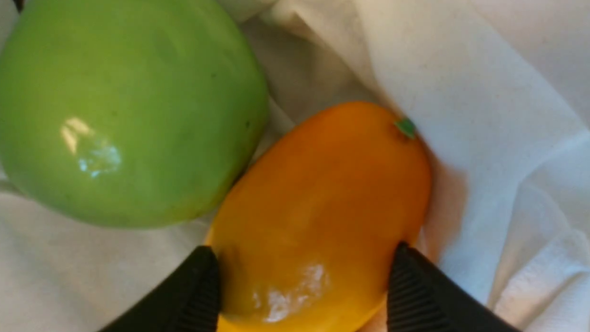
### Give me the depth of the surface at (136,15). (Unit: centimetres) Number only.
10.5

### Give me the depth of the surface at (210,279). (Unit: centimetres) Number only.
10.4

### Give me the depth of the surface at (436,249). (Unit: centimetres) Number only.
13.4

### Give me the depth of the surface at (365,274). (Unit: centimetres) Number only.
10.9

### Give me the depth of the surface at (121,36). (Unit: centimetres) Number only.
10.5

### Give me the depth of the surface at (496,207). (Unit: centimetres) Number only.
12.1

